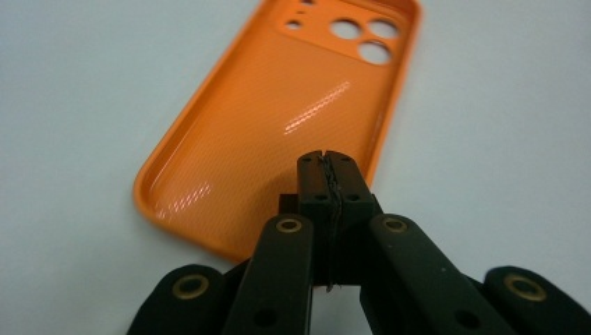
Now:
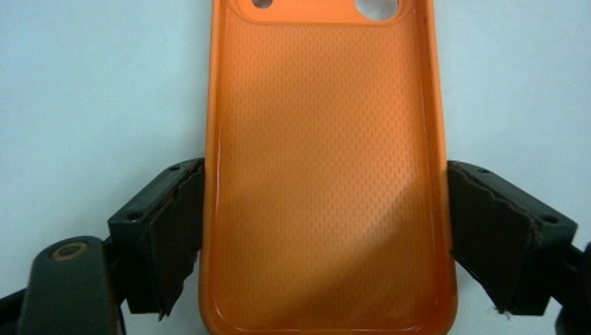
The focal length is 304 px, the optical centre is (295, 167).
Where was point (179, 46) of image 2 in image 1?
[214, 37]
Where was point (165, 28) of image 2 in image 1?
[202, 24]
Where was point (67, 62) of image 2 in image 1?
[110, 40]
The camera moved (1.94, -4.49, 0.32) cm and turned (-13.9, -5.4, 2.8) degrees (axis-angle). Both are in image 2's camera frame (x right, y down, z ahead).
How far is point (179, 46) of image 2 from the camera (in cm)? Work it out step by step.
Match in image 1: (214, 37)
Lens distortion: small
With the camera's turn undone = (214, 37) rotated by (13.9, 5.4, -2.8) degrees = (226, -54)
Disparity in y = -54 - 46 = -100 px
Pixels from centre = -54 - 167 = -221 px
Depth = (focal length * move down - pixels from centre * move ahead) / disparity = (304 * (-4.49) - (-221) * 0.32) / (-100) = (-1364.96 - (-70.72)) / (-100) = -1294.24 / (-100) = 12.9 cm
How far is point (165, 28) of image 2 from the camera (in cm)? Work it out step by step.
Match in image 1: (202, 24)
Lens distortion: small
With the camera's turn undone = (202, 24) rotated by (13.9, 5.4, -2.8) degrees = (211, -69)
Disparity in y = -69 - 28 = -97 px
Pixels from centre = -69 - 167 = -236 px
Depth = (focal length * move down - pixels from centre * move ahead) / disparity = (304 * (-4.49) - (-236) * 0.32) / (-97) = (-1364.96 - (-75.52)) / (-97) = -1289.44 / (-97) = 13.3 cm
